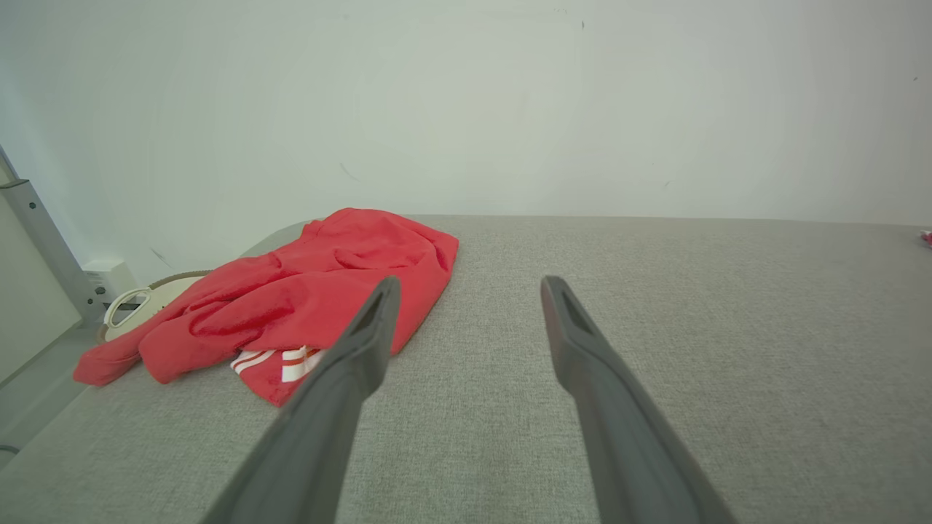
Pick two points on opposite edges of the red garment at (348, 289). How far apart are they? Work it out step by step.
Physical size ≈ 25.5 cm
Edge pixels: (154, 377), (457, 241)
Size in the image = √((457 - 154)² + (377 - 241)²) = 332 px
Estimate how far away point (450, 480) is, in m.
0.175
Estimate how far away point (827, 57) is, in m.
0.501
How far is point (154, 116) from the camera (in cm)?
59.8
